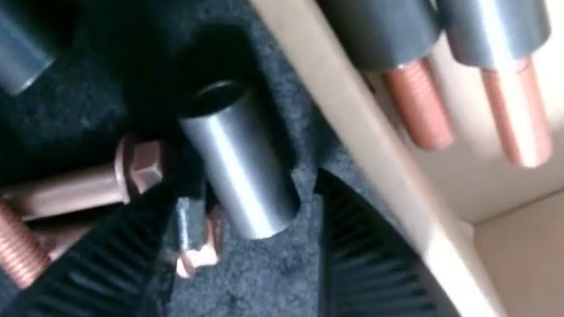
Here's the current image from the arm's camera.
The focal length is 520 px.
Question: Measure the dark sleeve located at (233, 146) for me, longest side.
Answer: About 4.0 cm, I think.

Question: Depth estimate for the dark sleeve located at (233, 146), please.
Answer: I'd say 11.9 cm.

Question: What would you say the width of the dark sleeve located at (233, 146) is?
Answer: 1.8 cm, roughly.

